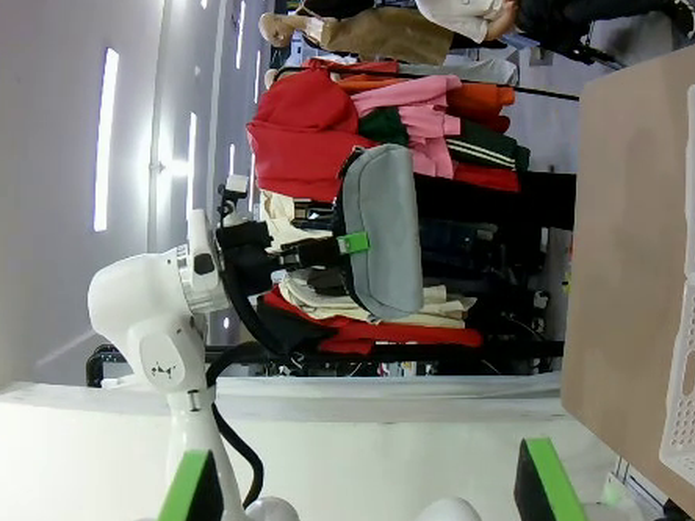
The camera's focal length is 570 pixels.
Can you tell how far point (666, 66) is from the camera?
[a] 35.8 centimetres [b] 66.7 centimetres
b
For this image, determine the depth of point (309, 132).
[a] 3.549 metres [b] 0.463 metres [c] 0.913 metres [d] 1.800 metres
d
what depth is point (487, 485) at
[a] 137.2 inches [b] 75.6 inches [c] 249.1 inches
b
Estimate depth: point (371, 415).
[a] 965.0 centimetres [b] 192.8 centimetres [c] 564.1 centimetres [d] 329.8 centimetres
b
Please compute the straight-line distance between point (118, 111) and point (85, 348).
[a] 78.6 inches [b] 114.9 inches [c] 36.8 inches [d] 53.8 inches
d
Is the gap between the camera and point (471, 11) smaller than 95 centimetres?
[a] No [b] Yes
a
